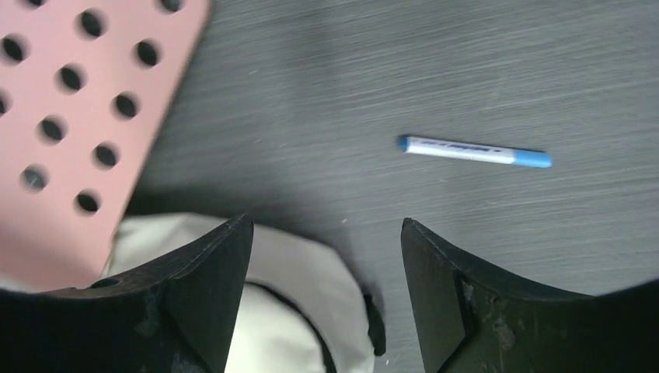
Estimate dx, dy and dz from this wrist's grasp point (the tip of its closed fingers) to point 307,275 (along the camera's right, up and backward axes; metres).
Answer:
(-0.017, -0.057, -0.133)

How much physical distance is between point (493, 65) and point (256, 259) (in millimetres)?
235

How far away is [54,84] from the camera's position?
250 millimetres

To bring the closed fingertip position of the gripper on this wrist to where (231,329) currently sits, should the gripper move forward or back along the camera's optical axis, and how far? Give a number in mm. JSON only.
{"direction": "back", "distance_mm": 24}

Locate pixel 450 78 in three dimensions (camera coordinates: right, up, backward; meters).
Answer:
(0.092, 0.085, -0.259)

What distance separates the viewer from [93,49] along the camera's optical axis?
246mm

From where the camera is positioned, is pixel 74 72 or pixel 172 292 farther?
pixel 74 72

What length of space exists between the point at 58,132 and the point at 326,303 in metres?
0.250

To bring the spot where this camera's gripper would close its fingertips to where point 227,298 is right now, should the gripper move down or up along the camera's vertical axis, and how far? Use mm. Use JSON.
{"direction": "down", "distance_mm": 22}

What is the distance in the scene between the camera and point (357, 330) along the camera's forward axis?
0.972 ft

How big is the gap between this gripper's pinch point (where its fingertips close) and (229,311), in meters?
0.053

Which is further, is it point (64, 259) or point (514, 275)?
point (64, 259)

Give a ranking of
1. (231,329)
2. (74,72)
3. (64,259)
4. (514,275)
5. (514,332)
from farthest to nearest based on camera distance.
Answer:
1. (64,259)
2. (74,72)
3. (231,329)
4. (514,275)
5. (514,332)

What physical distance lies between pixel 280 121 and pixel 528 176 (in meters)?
0.217

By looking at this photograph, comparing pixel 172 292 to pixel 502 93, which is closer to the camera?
pixel 172 292

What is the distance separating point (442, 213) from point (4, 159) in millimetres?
362

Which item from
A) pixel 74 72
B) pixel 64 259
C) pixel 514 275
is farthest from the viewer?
pixel 64 259

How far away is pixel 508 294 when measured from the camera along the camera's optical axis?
0.221 feet

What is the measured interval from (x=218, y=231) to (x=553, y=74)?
26.8 cm

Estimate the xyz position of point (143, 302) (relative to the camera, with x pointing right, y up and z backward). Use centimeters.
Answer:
(-3.6, -2.2, -6.5)

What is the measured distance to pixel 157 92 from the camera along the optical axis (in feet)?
0.835

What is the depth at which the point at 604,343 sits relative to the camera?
0.044 meters

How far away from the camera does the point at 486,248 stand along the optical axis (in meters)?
0.318

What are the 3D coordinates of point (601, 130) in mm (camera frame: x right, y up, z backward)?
(216, 45, -266)

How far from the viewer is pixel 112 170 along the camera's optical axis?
0.869ft

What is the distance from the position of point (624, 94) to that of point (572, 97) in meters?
0.038

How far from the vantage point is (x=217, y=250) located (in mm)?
105
